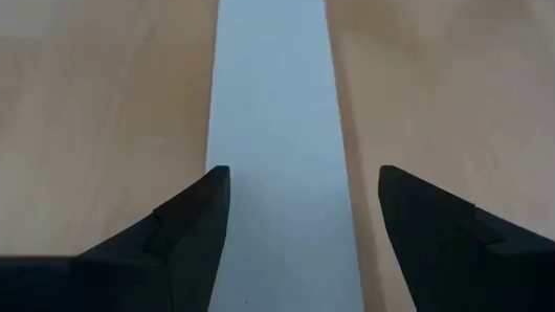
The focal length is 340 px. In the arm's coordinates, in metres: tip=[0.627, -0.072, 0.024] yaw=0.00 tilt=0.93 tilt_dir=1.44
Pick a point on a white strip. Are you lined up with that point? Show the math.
White strip: at (290, 268)
Going straight down, the gripper lands at: (295, 196)
Gap right in the picture ≈ -0.002 m
Gap up in the picture ≈ -0.023 m
Picture right, in the arm's axes = (cos(yaw), sin(yaw)) = (cos(0.00), sin(0.00)) = (1.000, 0.000)
Picture up, in the arm's axes = (-sin(yaw), cos(yaw)) = (0.000, 1.000)
Move = gap right × picture right + gap up × picture up = -0.002 × (1.000, 0.000) + (-0.023) × (0.000, 1.000) = (-0.002, -0.023) m
Target = tip + move = (0.627, -0.072) + (-0.002, -0.023) = (0.625, -0.095) m
Length of the move = √((-0.002)² + (-0.023)²) = 0.023 m
Lined up (within 0.02 m)? 0.023 ≥ 0.02, so no
